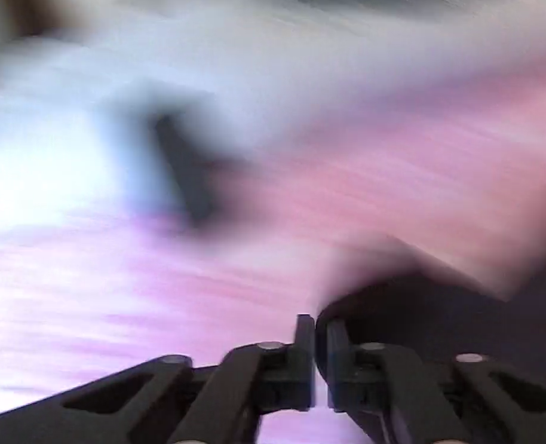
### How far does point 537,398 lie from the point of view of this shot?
about 2.8 in

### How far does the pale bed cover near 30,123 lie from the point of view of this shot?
about 21.1 in

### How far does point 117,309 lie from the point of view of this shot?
about 15.8 in

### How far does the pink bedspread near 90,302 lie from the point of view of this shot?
about 16.5 in

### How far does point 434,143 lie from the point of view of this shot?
about 17.3 in

